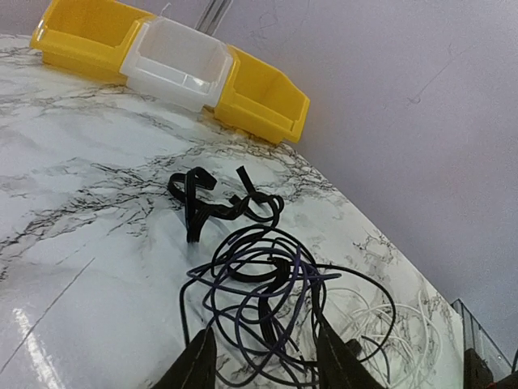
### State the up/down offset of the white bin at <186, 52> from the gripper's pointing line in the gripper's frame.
up 14cm

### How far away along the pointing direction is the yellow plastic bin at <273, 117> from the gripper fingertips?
29cm

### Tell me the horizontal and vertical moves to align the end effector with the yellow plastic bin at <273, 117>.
right 1cm, up 4cm

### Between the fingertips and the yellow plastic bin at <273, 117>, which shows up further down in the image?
the fingertips

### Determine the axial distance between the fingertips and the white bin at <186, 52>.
39cm

